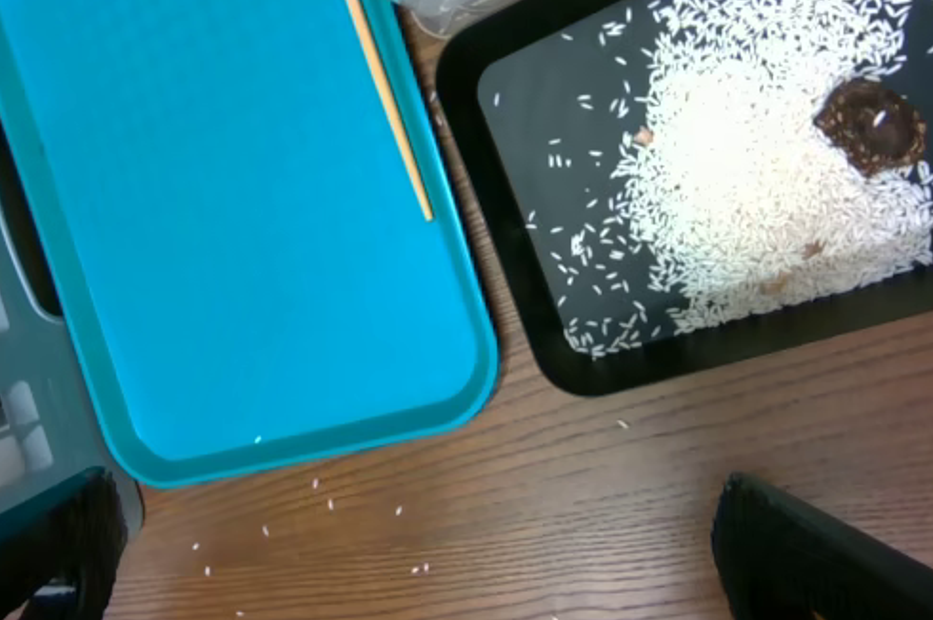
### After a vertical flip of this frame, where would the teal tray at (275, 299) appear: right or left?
Left

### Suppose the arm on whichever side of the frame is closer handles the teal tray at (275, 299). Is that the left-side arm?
Yes

